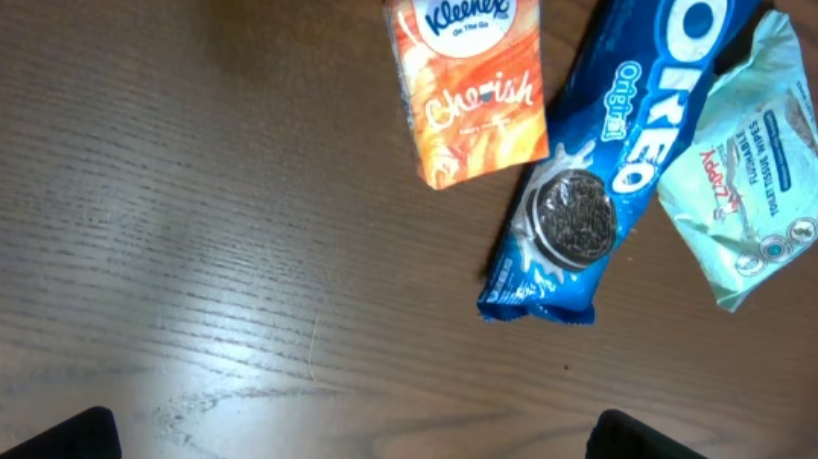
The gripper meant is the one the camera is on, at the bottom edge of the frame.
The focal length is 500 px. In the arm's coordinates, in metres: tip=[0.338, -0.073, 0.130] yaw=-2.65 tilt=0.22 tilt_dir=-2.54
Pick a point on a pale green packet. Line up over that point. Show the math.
Pale green packet: pixel (751, 155)
Going straight down, the gripper lands at: (278, 207)
Gap right in the image ≈ 0.207 m
Gap up in the image ≈ 0.025 m
Image right, in the arm's axes = (cos(yaw), sin(yaw)) = (cos(-2.65), sin(-2.65)) = (-0.882, -0.472)
Image up, in the arm's axes = (-sin(yaw), cos(yaw)) = (0.472, -0.882)
Move = gap right × image right + gap up × image up = 0.207 × (-0.882, -0.472) + 0.025 × (0.472, -0.882) = (-0.171, -0.120) m
New position = tip + move = (0.338, -0.073) + (-0.171, -0.120) = (0.167, -0.193) m
Distance to move = √((-0.171)² + (-0.120)²) = 0.209 m
Lined up already (within 0.02 m)? 0.209 ≥ 0.02, so no
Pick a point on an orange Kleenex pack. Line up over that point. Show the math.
Orange Kleenex pack: pixel (464, 87)
Going straight down, the gripper lands at: (278, 207)
Gap right in the image ≈ 0.069 m
Gap up in the image ≈ 0.054 m
Image right, in the arm's axes = (cos(yaw), sin(yaw)) = (cos(-2.65), sin(-2.65)) = (-0.882, -0.472)
Image up, in the arm's axes = (-sin(yaw), cos(yaw)) = (0.472, -0.882)
Move = gap right × image right + gap up × image up = 0.069 × (-0.882, -0.472) + 0.054 × (0.472, -0.882) = (-0.035, -0.080) m
New position = tip + move = (0.338, -0.073) + (-0.035, -0.080) = (0.303, -0.153) m
Distance to move = √((-0.035)² + (-0.080)²) = 0.087 m
Lined up already (within 0.02 m)? 0.087 ≥ 0.02, so no
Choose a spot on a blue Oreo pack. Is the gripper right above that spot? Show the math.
Blue Oreo pack: pixel (607, 155)
Going straight down, the gripper lands at: (278, 207)
Gap right in the image ≈ 0.137 m
Gap up in the image ≈ 0.027 m
Image right, in the arm's axes = (cos(yaw), sin(yaw)) = (cos(-2.65), sin(-2.65)) = (-0.882, -0.472)
Image up, in the arm's axes = (-sin(yaw), cos(yaw)) = (0.472, -0.882)
Move = gap right × image right + gap up × image up = 0.137 × (-0.882, -0.472) + 0.027 × (0.472, -0.882) = (-0.108, -0.088) m
New position = tip + move = (0.338, -0.073) + (-0.108, -0.088) = (0.230, -0.161) m
Distance to move = √((-0.108)² + (-0.088)²) = 0.139 m
Lined up (within 0.02 m)? 0.139 ≥ 0.02, so no
